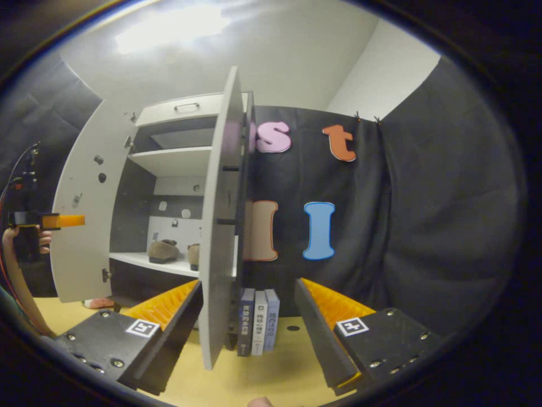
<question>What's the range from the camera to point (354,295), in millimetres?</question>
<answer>783 millimetres</answer>
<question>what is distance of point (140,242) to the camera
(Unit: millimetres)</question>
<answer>665 millimetres</answer>
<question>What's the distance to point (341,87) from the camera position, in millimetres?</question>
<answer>1603 millimetres</answer>
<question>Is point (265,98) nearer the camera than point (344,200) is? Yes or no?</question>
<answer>No</answer>
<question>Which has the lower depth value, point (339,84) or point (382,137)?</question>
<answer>Point (382,137)</answer>
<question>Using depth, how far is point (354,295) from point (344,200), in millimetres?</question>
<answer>586 millimetres</answer>
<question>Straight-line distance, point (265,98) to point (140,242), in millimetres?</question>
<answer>2210 millimetres</answer>
